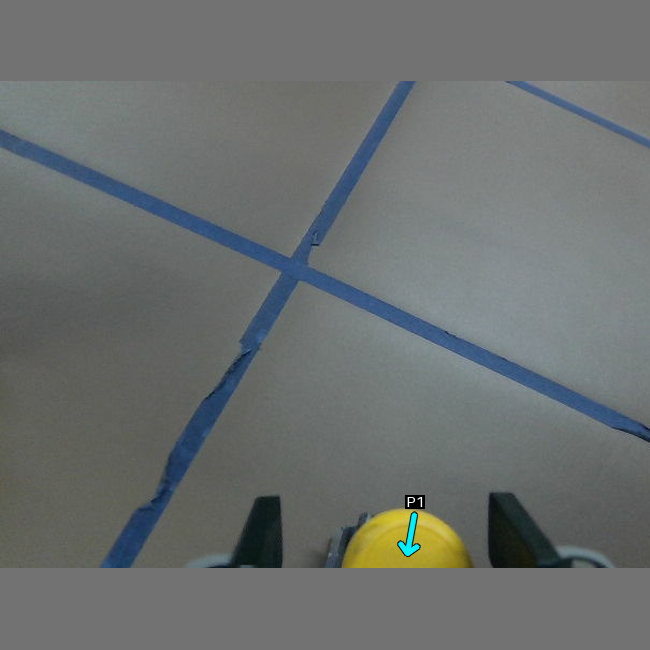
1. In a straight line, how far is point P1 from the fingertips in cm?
2.6cm
